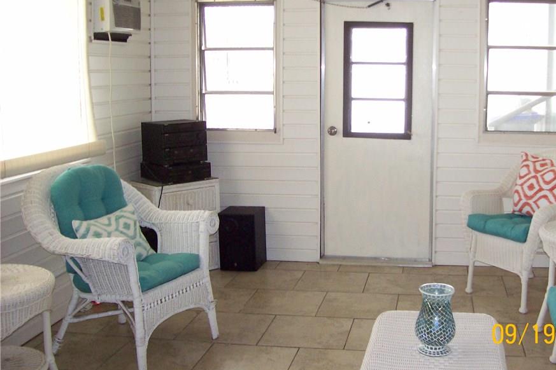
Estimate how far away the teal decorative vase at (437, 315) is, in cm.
223.7
